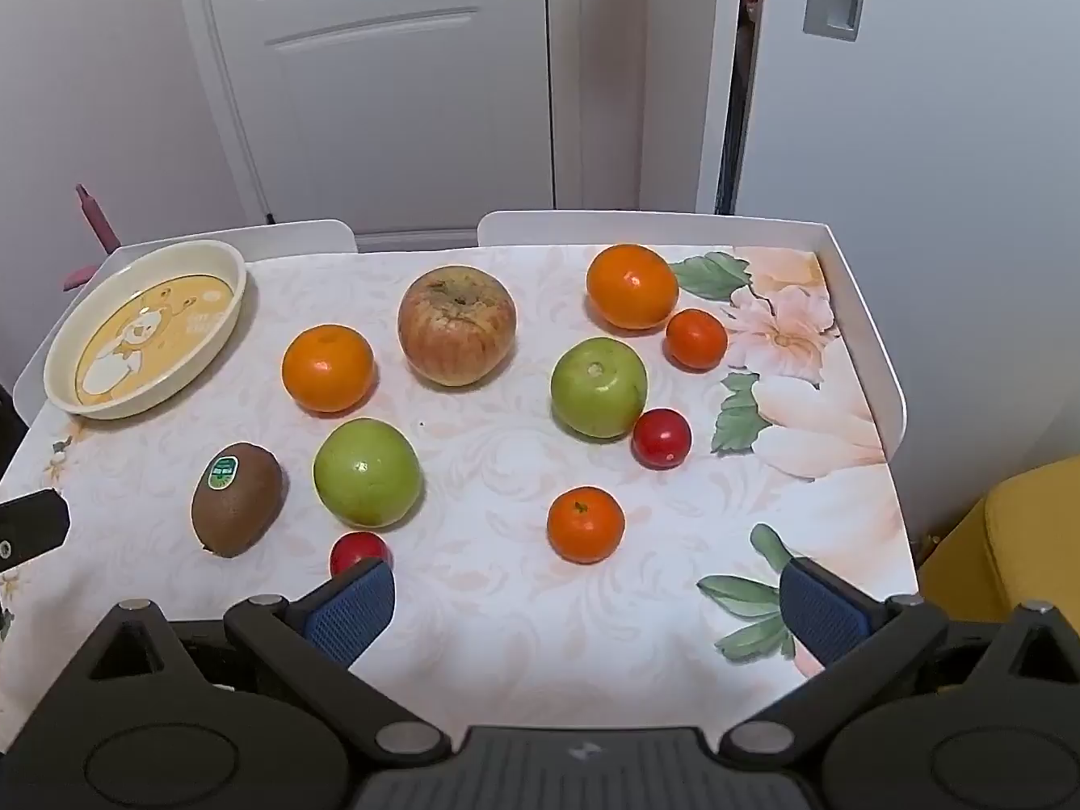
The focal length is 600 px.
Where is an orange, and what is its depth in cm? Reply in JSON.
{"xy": [630, 283], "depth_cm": 37.9}
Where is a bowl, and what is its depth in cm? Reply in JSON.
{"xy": [136, 341], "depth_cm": 40.8}
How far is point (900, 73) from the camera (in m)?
0.390
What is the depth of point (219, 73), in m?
1.048
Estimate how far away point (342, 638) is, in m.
0.104
